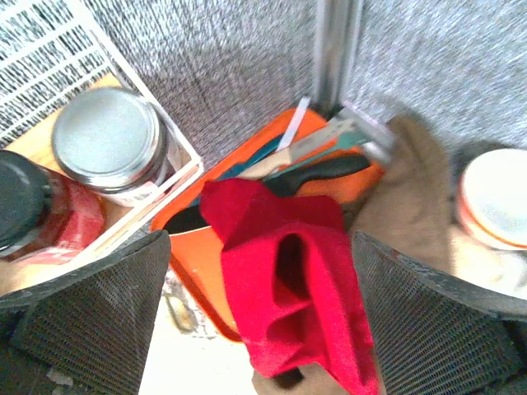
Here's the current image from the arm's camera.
Direction to move the gripper sideways, away from the orange tray located at column 196, row 250: right.
The photo shows the red cloth located at column 305, row 240, relative to the orange tray located at column 196, row 250, on the right.
